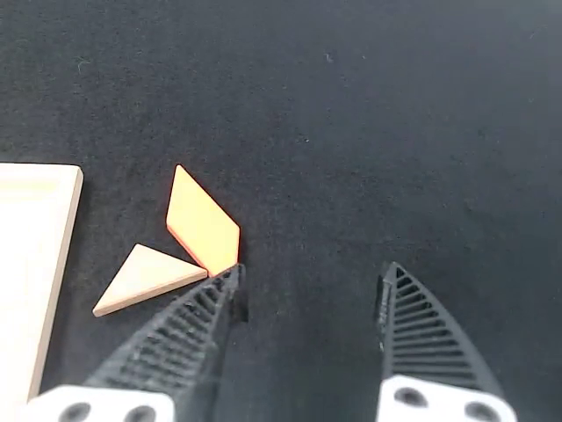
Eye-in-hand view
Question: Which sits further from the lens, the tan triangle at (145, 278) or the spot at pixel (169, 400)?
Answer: The tan triangle at (145, 278)

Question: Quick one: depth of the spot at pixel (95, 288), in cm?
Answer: 17.0 cm

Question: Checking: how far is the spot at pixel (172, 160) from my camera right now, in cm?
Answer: 20.5 cm

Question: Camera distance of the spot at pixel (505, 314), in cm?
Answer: 18.3 cm

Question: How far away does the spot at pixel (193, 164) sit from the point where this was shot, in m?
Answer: 0.205 m

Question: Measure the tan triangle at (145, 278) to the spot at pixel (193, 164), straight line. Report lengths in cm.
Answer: 6.5 cm

